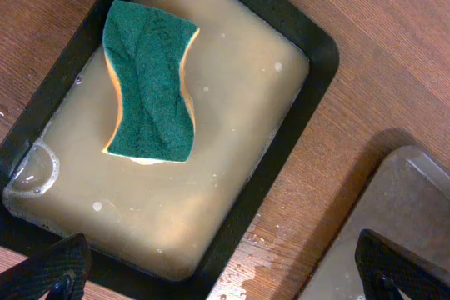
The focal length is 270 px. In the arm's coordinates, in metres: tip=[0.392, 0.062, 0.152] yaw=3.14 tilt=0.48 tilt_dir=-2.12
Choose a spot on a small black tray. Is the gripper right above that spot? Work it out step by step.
Small black tray: at (1, 228)
Going straight down, the gripper lands at: (178, 179)
Gap right in the image ~ -0.130 m
Gap up in the image ~ -0.029 m
Image right, in the arm's axes = (cos(yaw), sin(yaw)) = (cos(3.14), sin(3.14)) = (-1.000, 0.002)
Image up, in the arm's axes = (-sin(yaw), cos(yaw)) = (-0.002, -1.000)
Move = gap right * image right + gap up * image up = -0.130 * (-1.000, 0.002) + (-0.029) * (-0.002, -1.000) = (0.130, 0.029) m
Goal = tip + move = (0.392, 0.062) + (0.130, 0.029) = (0.522, 0.091) m
Distance to move = sqrt(0.130**2 + 0.029**2) = 0.133 m
Lined up (within 0.02 m)? 0.133 >= 0.02, so no
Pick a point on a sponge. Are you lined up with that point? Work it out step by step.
Sponge: at (149, 37)
Going straight down, the gripper lands at: (178, 179)
Gap right in the image ~ -0.025 m
Gap up in the image ~ 0.112 m
Image right, in the arm's axes = (cos(yaw), sin(yaw)) = (cos(3.14), sin(3.14)) = (-1.000, 0.002)
Image up, in the arm's axes = (-sin(yaw), cos(yaw)) = (-0.002, -1.000)
Move = gap right * image right + gap up * image up = -0.025 * (-1.000, 0.002) + 0.112 * (-0.002, -1.000) = (0.025, -0.112) m
Goal = tip + move = (0.392, 0.062) + (0.025, -0.112) = (0.417, -0.050) m
Distance to move = sqrt(0.025**2 + (-0.112)**2) = 0.115 m
Lined up (within 0.02 m)? 0.115 >= 0.02, so no
